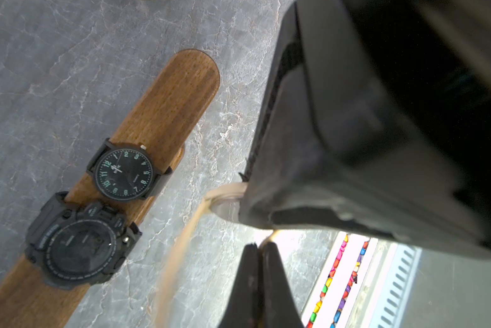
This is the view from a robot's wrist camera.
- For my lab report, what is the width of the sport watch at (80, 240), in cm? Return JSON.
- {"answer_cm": 6.6}
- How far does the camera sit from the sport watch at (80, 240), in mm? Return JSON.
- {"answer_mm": 146}
